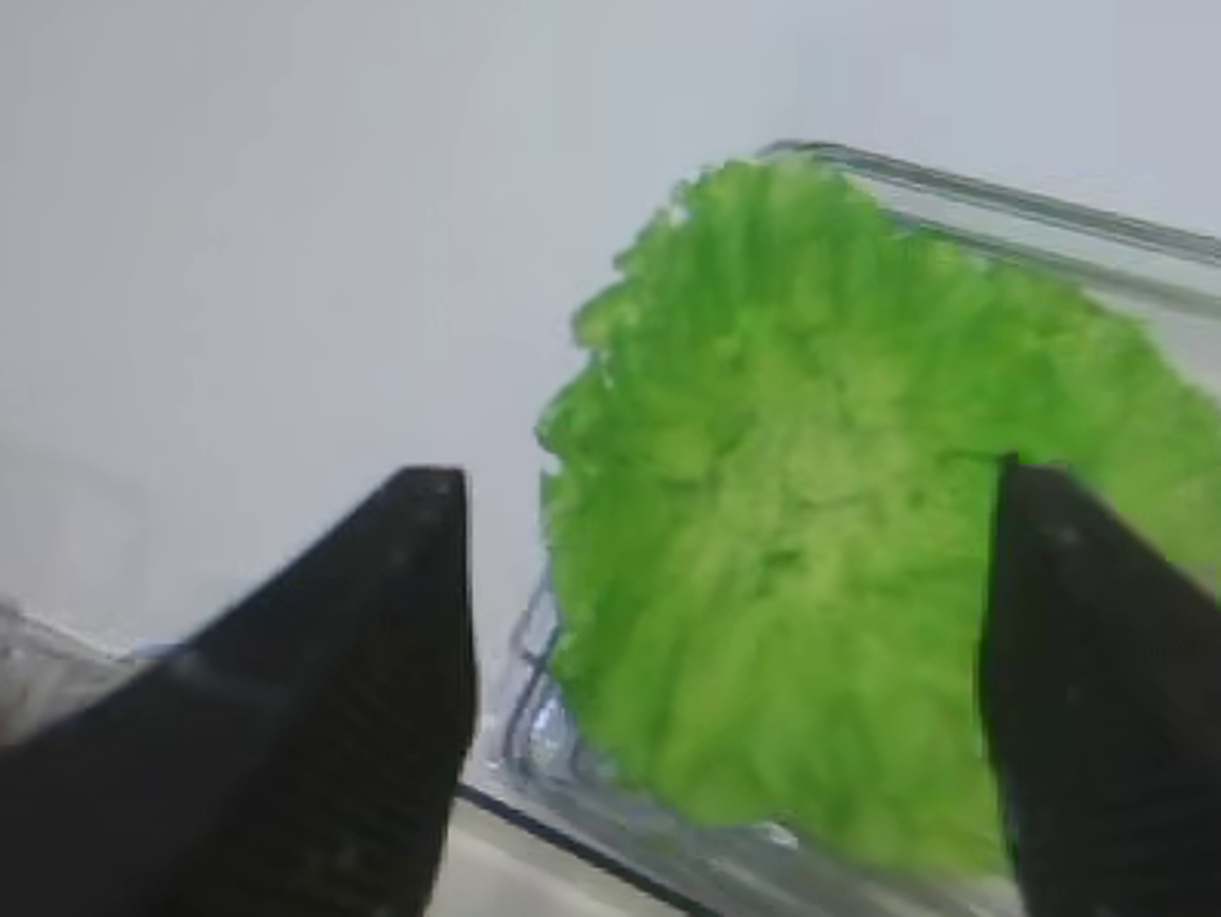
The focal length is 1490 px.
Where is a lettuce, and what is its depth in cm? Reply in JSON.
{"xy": [866, 501], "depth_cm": 28.5}
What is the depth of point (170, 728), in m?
0.077
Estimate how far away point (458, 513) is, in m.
0.113
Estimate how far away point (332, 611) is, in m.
0.091
